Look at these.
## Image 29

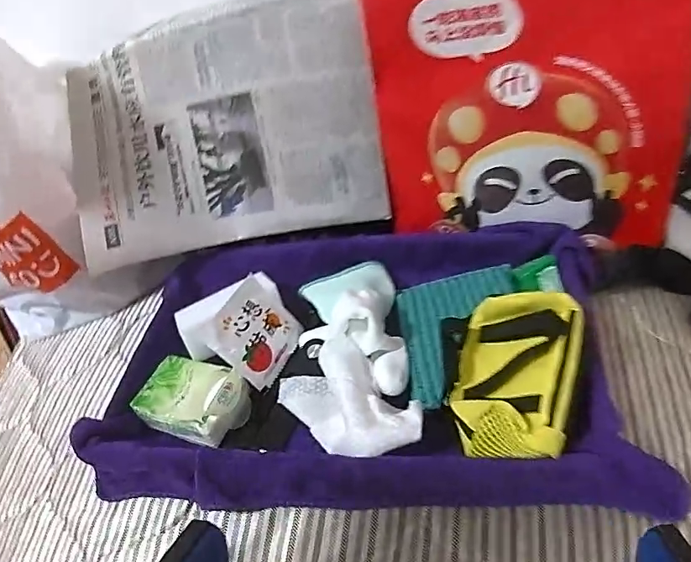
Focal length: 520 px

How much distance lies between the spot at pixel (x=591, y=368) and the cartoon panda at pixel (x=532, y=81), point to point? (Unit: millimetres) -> 202
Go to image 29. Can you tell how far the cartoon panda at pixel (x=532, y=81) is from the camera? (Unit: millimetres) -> 327
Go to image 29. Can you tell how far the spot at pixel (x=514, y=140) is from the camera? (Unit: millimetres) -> 354
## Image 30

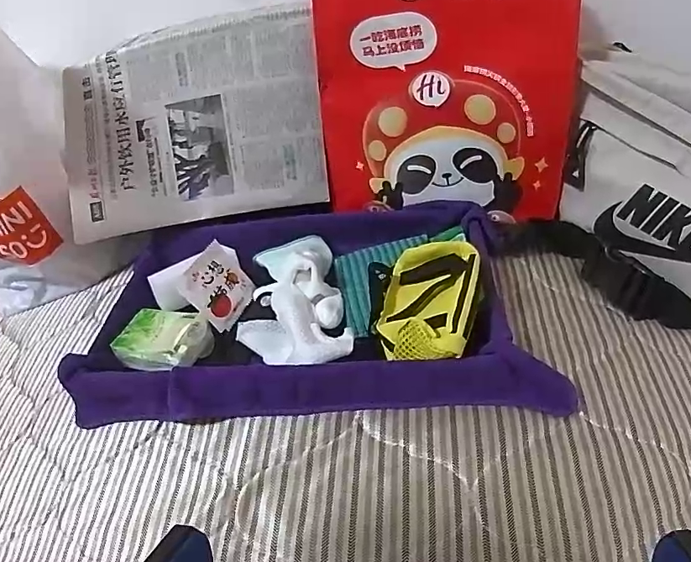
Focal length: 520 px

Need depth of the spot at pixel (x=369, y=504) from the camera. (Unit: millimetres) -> 293
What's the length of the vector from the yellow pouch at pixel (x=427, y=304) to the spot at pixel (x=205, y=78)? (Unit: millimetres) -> 305
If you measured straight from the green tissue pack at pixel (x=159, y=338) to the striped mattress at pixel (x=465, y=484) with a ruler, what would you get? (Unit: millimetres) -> 263
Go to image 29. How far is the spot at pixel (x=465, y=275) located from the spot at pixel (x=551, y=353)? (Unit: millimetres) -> 129
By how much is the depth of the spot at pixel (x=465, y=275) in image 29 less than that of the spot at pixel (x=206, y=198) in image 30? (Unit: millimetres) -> 132
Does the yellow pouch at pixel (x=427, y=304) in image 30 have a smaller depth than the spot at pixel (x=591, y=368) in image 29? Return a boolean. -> false
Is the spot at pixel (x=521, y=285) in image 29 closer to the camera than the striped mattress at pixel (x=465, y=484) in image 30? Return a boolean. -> false
